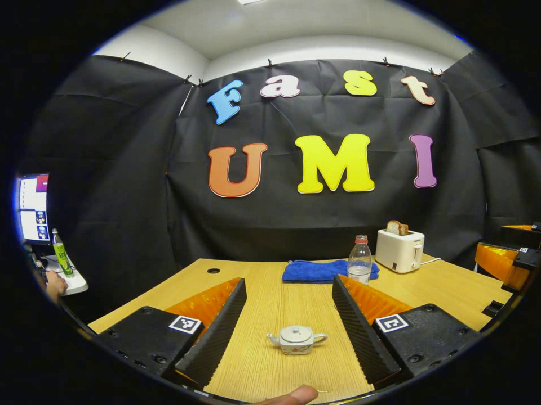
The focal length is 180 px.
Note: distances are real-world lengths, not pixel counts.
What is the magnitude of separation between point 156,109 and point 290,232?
1.061 metres

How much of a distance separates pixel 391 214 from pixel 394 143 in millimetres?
380

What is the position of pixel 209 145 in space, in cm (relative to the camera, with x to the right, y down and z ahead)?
(-33.3, -34.7, 89.0)

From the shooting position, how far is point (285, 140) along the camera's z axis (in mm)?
802

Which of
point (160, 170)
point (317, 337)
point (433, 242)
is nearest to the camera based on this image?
point (317, 337)

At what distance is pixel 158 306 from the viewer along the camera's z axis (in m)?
0.340

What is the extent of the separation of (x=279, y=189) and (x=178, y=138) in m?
0.683

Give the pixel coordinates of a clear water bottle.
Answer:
(359,260)

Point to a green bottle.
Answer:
(61, 253)

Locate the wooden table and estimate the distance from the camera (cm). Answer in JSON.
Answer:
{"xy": [270, 298], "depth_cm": 44.8}

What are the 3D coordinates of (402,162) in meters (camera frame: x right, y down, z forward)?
(0.583, -0.209, 0.631)

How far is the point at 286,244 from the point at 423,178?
72.1 cm

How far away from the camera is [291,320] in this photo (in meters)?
0.332

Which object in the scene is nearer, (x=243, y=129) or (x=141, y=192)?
(x=141, y=192)

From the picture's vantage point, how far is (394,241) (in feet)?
1.658

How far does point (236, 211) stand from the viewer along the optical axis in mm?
797

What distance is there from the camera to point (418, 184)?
594mm

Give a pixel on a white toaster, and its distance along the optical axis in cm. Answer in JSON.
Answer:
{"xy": [399, 250], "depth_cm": 46.6}

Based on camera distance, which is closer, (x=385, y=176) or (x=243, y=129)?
(x=385, y=176)

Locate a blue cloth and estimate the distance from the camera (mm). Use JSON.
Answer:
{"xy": [322, 271], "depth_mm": 555}

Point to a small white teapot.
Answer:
[296,339]

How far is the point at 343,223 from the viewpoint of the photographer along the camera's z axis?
27.41 inches

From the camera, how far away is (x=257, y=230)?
0.774 meters
